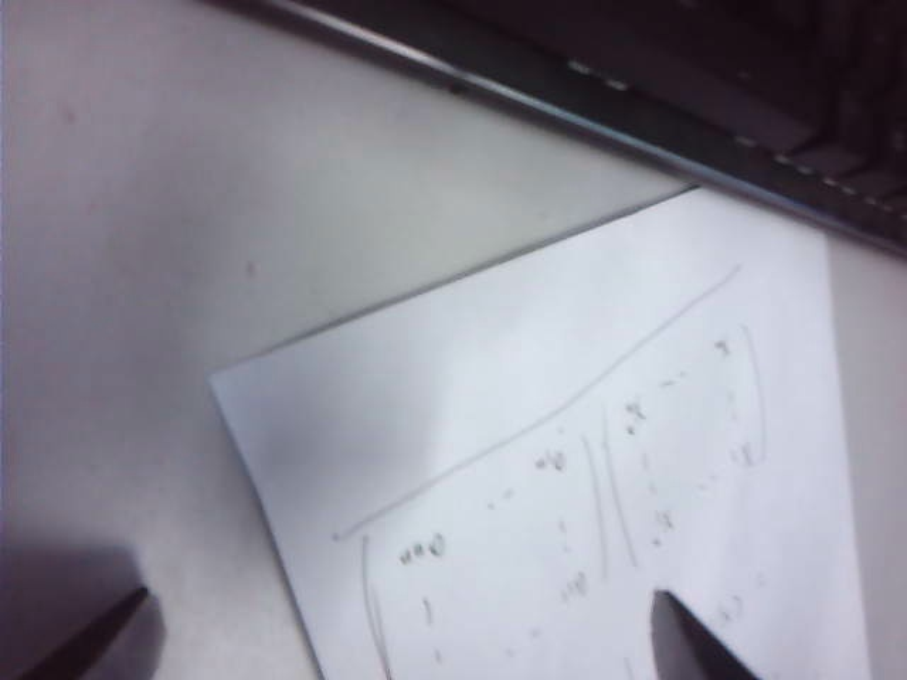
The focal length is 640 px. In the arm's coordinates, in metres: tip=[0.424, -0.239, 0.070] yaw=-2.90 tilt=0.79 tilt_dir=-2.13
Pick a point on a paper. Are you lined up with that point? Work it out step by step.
Paper: at (593, 424)
Spot straight below the gripper: (311, 540)
Error right in the image ≈ 0.075 m
Error up in the image ≈ 0.019 m
Image right, in the arm's axes = (cos(yaw), sin(yaw)) = (cos(-2.90), sin(-2.90)) = (-0.971, -0.239)
Image up, in the arm's axes = (-sin(yaw), cos(yaw)) = (0.239, -0.971)
Move = error right × image right + error up × image up = 0.075 × (-0.971, -0.239) + 0.019 × (0.239, -0.971) = (-0.068, -0.036) m
New position = tip + move = (0.424, -0.239) + (-0.068, -0.036) = (0.356, -0.275) m
Distance to move = √((-0.068)² + (-0.036)²) = 0.077 m
Lined up (within 0.02 m)? 0.077 ≥ 0.02, so no
